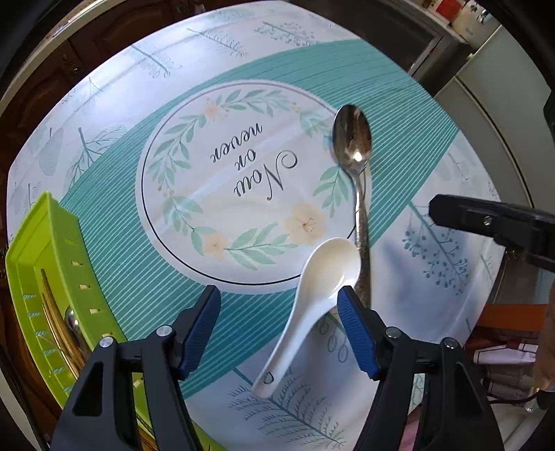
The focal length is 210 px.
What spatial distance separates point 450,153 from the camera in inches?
7.14

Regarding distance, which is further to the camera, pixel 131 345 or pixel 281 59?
pixel 281 59

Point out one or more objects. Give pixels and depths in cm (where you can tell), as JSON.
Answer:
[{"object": "green utensil tray", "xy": [51, 249]}, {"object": "white ceramic spoon", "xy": [313, 302], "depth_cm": 13.0}, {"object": "round printed motif", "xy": [225, 180], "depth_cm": 14.6}, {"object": "metal spoon", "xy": [351, 138], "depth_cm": 14.4}]

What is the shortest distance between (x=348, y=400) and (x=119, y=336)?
7.41 inches

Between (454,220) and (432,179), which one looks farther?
(432,179)

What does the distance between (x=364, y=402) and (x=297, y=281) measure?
129 mm

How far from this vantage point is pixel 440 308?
149mm

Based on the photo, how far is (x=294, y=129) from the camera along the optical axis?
0.159 metres

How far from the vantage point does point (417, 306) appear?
14.7 centimetres

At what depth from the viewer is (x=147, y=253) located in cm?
13.2

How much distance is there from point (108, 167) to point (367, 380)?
0.284 m

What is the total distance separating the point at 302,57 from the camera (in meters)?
0.179

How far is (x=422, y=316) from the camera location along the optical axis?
5.75 inches

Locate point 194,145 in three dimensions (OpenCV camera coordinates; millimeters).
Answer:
(-64, -70, 148)

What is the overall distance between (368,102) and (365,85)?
30 millimetres

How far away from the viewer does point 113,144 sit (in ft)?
0.464

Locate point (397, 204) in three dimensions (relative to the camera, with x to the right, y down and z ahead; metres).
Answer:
(0.103, -0.026, 0.159)

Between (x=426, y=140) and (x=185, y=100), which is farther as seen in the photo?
(x=426, y=140)
